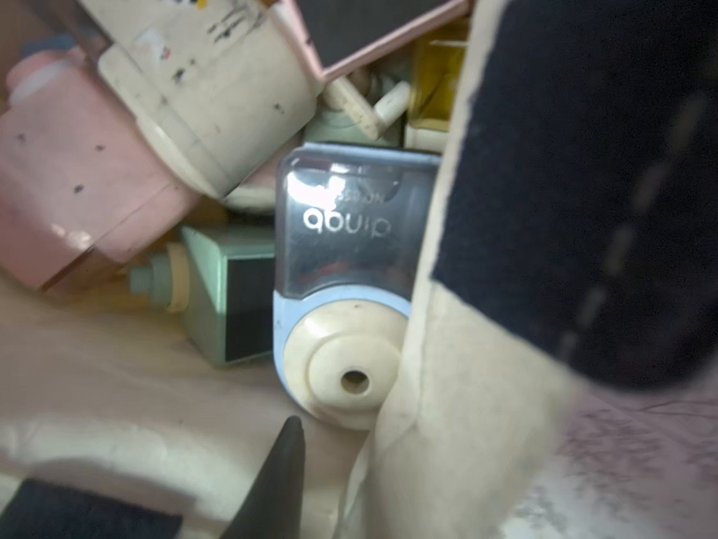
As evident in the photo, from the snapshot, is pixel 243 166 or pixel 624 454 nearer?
pixel 243 166

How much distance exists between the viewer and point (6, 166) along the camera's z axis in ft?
0.356

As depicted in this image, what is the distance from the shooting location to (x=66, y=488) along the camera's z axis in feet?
0.270

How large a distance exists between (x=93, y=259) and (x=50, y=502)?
0.084 metres

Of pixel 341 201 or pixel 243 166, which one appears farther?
pixel 243 166

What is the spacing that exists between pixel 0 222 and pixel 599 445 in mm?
281

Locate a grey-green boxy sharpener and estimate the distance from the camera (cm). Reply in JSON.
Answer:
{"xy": [229, 289], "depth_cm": 12.8}

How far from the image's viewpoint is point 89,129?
0.115m

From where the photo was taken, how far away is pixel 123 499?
0.085 metres

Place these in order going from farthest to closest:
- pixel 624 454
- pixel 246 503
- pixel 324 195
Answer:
pixel 624 454
pixel 324 195
pixel 246 503

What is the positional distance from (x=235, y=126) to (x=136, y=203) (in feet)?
0.177

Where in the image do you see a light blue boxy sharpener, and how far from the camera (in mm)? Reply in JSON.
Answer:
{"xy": [345, 234], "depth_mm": 97}

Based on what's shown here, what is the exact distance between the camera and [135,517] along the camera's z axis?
82 millimetres

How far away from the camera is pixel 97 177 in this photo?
0.117 meters

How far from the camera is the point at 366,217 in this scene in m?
0.095

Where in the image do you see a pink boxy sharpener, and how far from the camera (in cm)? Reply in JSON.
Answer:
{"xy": [61, 187], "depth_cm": 11.4}

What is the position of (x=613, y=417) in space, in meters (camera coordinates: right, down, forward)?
(0.123, 0.067, 0.158)

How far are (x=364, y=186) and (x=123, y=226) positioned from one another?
0.354 feet

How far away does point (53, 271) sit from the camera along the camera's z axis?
0.380ft

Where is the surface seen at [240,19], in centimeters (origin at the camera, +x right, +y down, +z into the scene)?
(-4.3, -8.4, 10.5)
